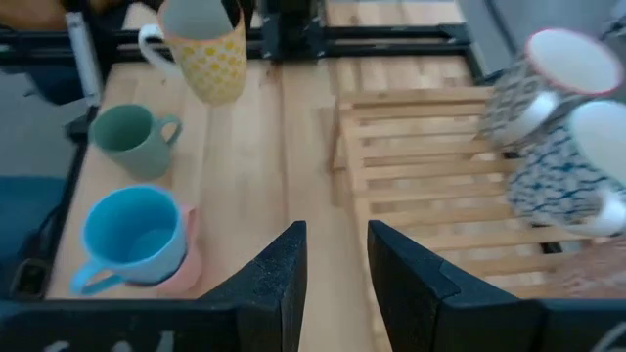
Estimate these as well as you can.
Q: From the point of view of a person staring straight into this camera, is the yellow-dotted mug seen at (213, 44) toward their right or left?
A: right
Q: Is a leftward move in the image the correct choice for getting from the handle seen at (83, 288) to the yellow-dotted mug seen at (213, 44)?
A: no
